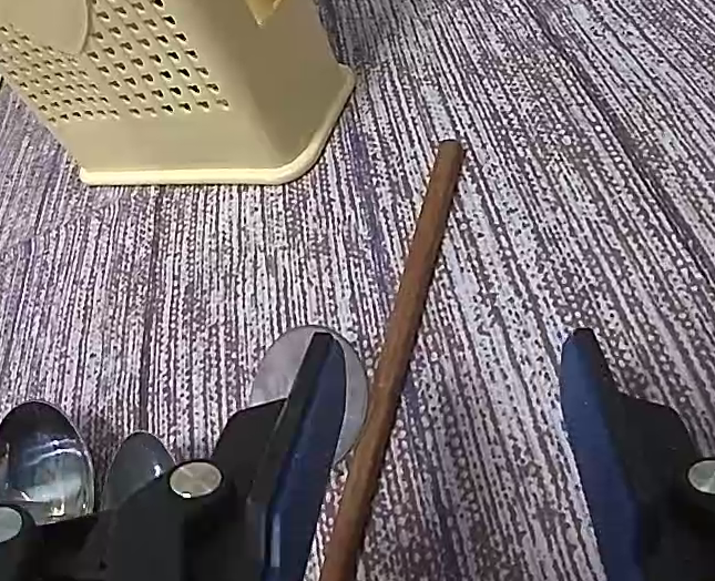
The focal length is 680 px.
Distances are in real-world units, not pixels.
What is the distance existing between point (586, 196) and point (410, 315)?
0.199 ft

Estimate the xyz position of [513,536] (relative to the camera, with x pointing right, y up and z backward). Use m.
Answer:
(0.033, -0.056, -0.143)

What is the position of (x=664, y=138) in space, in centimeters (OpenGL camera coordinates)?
(9.2, 4.4, -18.7)

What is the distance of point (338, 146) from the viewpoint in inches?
9.57

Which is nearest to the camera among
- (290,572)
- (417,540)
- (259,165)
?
(290,572)

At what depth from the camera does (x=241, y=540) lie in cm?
8.1

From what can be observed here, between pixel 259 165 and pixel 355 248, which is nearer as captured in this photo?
pixel 355 248

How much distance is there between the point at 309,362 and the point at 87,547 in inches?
1.98

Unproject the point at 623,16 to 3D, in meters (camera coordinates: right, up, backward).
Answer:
(0.099, 0.101, -0.226)

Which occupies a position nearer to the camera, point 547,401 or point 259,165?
point 547,401

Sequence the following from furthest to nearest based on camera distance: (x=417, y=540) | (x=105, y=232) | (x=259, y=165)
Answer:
(x=105, y=232) → (x=259, y=165) → (x=417, y=540)

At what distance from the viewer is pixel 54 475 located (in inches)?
7.34

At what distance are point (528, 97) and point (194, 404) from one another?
14.8 centimetres

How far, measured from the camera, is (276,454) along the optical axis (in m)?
0.093

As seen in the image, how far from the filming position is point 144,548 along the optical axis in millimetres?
75

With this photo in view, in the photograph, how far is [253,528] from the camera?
0.082 m

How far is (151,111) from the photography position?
23.9 centimetres

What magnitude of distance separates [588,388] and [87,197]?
0.254m

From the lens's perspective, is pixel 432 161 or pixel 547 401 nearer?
pixel 547 401

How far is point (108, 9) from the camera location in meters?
0.195

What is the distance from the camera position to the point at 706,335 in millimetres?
149

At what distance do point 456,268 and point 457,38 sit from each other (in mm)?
112

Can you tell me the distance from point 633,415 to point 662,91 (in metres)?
0.145
